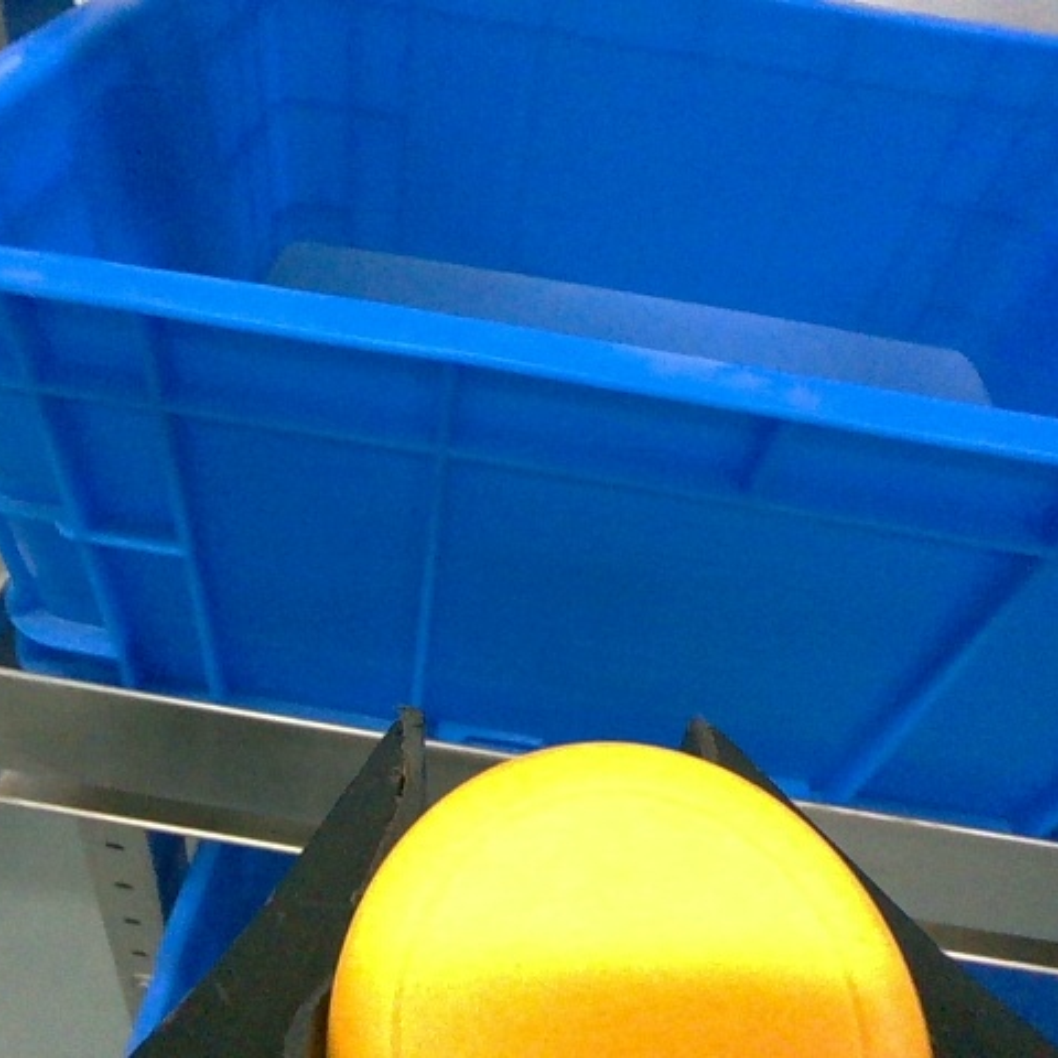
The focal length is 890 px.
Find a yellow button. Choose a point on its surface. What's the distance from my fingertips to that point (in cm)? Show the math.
Where the fingertips would meet: at (552, 746), depth ≈ 10.1 cm
Yellow button: at (605, 902), depth ≈ 6.3 cm
Ahead = object depth − fingertip depth = 6.3 − 10.1 = -3.8 cm
Right of the fingertips ≈ 0.0 cm
Down from the fingertips ≈ 0.3 cm
Straight-line distance = √(ahead² + right² + down²) = √((-3.8)² + 0.0² + 0.3²) = 3.8 cm
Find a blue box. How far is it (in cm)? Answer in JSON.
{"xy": [263, 494], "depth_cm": 21.6}
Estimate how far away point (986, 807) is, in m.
0.282
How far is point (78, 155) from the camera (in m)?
0.278
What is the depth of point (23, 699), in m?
0.267
